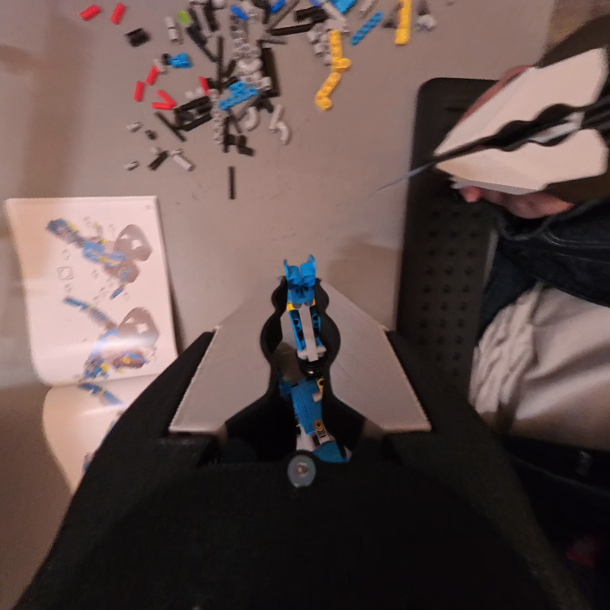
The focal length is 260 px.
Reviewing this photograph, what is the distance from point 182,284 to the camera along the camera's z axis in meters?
0.273

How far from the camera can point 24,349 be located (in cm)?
25.7

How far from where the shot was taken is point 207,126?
25.1 cm

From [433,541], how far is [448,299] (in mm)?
305

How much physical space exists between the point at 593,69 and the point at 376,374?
20.2cm

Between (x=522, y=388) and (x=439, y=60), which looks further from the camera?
(x=522, y=388)

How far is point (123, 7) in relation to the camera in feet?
0.727

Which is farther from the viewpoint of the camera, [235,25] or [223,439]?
[235,25]

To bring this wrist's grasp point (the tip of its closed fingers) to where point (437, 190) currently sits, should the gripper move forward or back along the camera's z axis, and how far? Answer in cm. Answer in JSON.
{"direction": "forward", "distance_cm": 13.0}

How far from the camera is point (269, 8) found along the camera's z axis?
0.780 feet

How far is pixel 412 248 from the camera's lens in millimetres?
295

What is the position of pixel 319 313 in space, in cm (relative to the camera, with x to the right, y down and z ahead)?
(0.7, 0.4, 12.9)

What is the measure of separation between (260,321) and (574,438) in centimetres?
40.6

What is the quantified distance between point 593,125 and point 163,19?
0.341 m

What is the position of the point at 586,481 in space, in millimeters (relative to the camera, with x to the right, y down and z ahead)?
(277, 174, 252)

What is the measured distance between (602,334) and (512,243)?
148mm

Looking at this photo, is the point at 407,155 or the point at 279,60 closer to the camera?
the point at 279,60

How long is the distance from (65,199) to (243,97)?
0.638 feet

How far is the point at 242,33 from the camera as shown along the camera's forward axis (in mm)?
234

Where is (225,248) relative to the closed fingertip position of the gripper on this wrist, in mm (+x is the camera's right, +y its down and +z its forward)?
(-86, -46, 121)

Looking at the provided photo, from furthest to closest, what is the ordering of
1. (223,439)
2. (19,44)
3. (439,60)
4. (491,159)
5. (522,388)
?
(522,388), (439,60), (19,44), (491,159), (223,439)

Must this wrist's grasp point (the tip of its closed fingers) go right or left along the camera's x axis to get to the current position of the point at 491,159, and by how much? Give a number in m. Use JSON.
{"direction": "right", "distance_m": 0.096}

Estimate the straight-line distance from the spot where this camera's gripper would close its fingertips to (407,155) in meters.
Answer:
0.235

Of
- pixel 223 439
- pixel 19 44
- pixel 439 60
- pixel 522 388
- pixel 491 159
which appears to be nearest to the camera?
pixel 223 439

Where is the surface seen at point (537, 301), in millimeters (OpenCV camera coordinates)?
(353, -5, 389)

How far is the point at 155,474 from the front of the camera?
0.054m

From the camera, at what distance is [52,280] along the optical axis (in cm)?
24.8
